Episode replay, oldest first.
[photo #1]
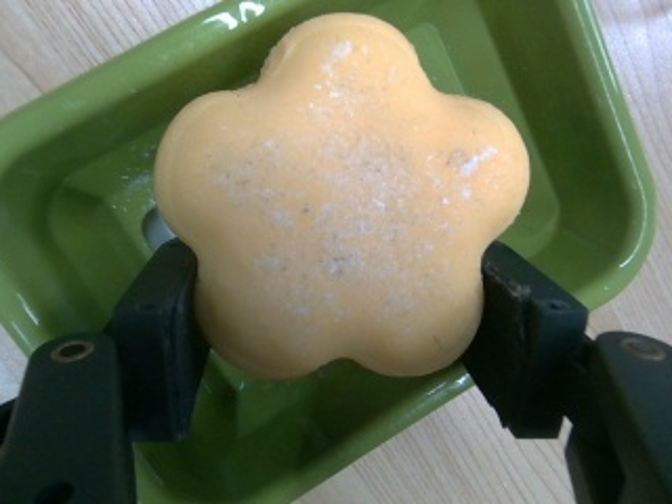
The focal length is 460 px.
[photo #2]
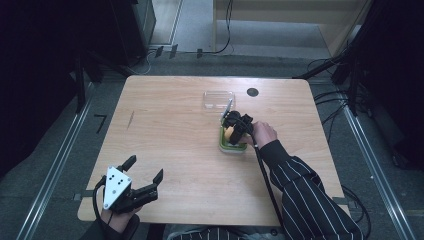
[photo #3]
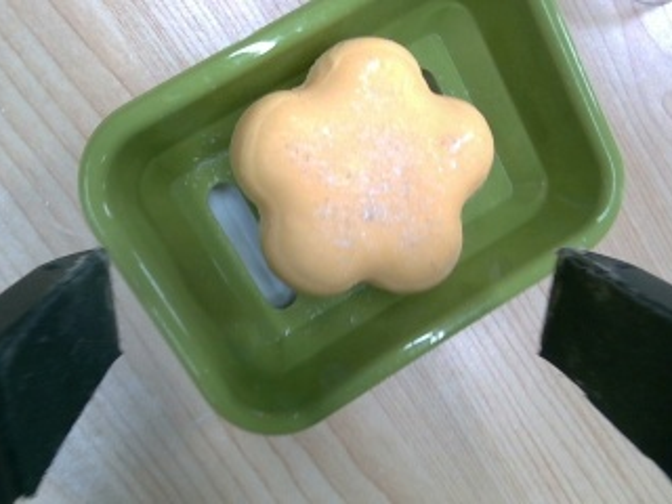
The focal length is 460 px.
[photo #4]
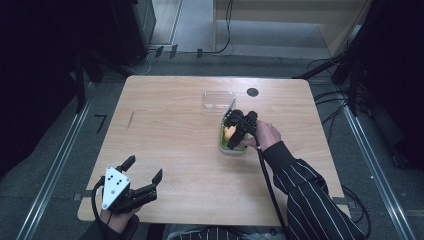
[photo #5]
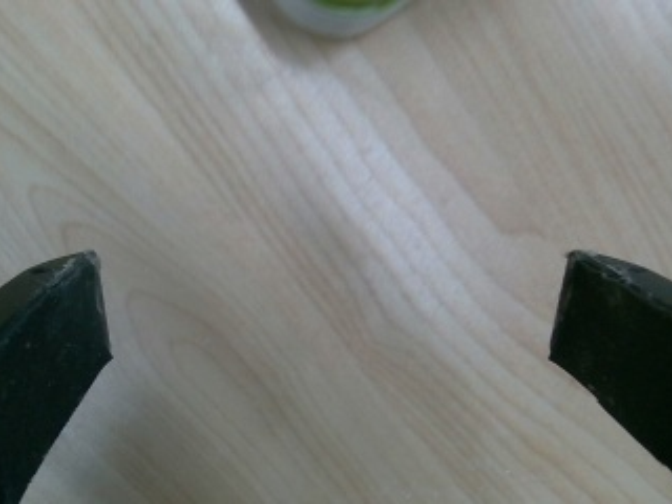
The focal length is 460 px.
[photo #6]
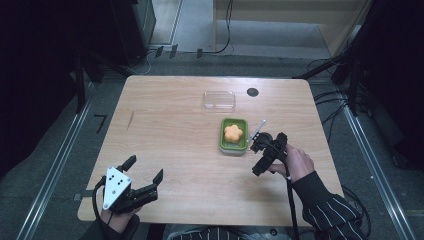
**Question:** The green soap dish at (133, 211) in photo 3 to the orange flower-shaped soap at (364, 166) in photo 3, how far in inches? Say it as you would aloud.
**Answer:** Two inches

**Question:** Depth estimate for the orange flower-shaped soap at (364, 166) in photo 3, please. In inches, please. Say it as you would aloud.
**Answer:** Three inches

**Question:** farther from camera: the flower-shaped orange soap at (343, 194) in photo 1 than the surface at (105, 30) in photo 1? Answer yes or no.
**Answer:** No

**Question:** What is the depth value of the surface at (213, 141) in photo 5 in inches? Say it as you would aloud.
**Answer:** Six inches

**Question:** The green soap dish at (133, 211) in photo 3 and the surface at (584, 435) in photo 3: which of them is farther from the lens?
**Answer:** The surface at (584, 435) in photo 3

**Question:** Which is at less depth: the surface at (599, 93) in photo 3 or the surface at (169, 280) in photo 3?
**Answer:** The surface at (169, 280) in photo 3

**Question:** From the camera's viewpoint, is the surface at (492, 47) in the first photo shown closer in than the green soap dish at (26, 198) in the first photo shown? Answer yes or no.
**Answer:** No

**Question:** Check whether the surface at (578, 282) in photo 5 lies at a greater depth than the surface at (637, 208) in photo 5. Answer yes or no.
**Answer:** No

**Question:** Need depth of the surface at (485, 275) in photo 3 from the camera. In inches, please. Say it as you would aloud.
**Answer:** Five inches

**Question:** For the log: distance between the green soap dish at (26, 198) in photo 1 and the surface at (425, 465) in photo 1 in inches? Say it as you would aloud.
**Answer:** Five inches

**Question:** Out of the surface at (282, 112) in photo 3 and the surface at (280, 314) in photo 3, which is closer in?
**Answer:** The surface at (282, 112) in photo 3

